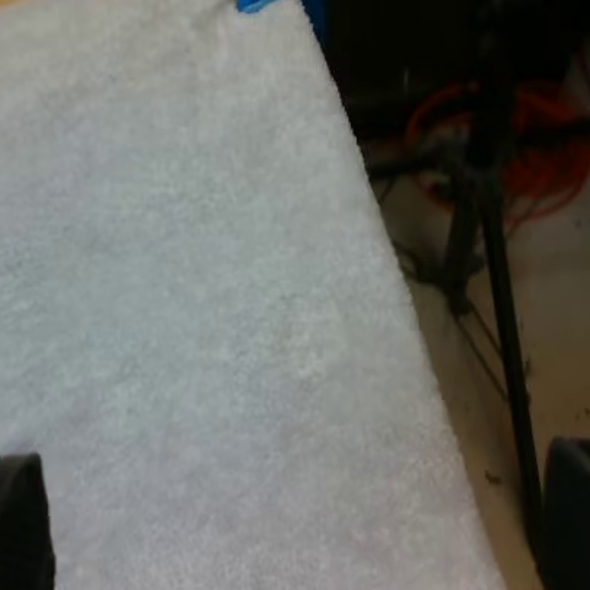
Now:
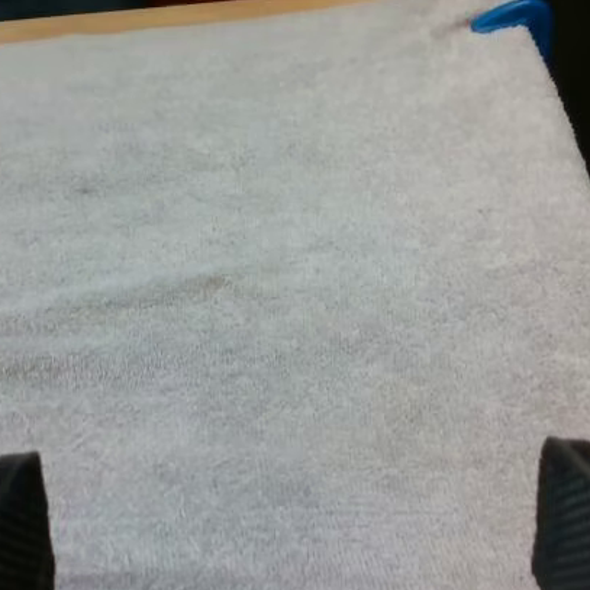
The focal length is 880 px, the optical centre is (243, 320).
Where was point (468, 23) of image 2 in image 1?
[233, 0]
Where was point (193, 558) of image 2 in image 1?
out of view
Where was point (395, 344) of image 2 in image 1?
[223, 496]
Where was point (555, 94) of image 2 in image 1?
[339, 106]
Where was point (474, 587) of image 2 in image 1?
out of view
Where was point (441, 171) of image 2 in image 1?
[235, 244]
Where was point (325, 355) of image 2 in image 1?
[157, 525]
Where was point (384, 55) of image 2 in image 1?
[147, 65]
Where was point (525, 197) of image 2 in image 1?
[324, 270]
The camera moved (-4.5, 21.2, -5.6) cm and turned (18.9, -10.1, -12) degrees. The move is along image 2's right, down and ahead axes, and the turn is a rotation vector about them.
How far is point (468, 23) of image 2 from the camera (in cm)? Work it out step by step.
In image 1: (233, 0)
Lens distortion: small
With the camera's turn undone = (233, 0) rotated by (-18.9, 10.1, 12) degrees = (420, 320)
Disparity in y = 320 - 23 = 297 px
Pixels from centre = 320 - 320 = 0 px
Depth = (focal length × move down - pixels from centre × move ahead) / disparity = (880 × 21.2 - 0 × (-5.6)) / 297 = (18656 - 0) / 297 = 18656 / 297 = 62.8 cm
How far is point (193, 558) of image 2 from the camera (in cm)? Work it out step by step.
In image 1: out of view, so can't triangulate
Depth by eye ≈ 36.4 cm
